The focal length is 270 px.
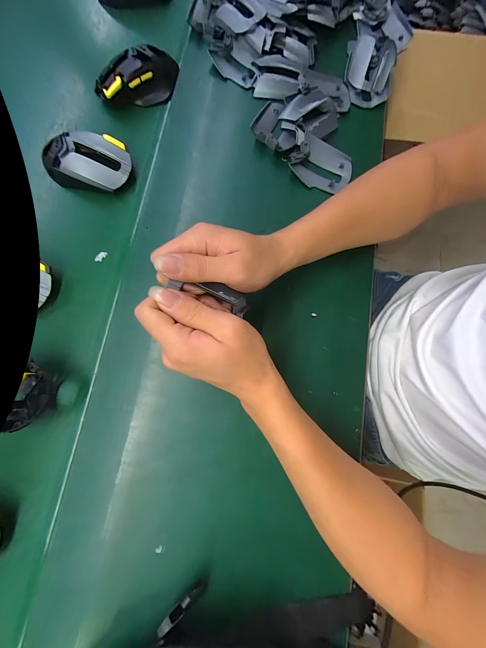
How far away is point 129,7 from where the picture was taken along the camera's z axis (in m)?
0.411

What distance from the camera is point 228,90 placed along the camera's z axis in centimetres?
37.7

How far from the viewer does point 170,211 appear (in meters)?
0.336

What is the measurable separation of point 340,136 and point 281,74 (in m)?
0.115

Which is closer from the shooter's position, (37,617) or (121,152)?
(37,617)

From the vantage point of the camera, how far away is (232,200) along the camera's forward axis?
0.351 m

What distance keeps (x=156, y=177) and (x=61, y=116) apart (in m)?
0.171

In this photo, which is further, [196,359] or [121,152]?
[121,152]

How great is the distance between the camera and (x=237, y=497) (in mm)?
280

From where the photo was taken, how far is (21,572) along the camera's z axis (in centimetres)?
26.1

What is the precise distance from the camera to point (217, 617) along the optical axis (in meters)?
0.246

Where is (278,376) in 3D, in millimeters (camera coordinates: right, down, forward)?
(30, 45, 230)

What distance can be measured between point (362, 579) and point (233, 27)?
2.115ft

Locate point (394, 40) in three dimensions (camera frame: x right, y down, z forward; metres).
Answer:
(0.213, -0.399, 0.375)

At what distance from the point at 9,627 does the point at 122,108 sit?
1.958 ft

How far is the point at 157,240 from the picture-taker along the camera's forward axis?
0.326 meters

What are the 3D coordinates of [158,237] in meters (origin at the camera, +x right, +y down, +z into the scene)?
(-0.104, -0.106, 0.327)

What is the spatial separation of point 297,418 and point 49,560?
284 mm

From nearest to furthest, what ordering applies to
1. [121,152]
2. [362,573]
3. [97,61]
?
[362,573], [121,152], [97,61]

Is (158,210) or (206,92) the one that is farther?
(206,92)

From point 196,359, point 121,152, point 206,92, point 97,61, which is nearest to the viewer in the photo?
point 196,359

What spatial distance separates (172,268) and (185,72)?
346 millimetres

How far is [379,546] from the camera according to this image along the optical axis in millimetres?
209
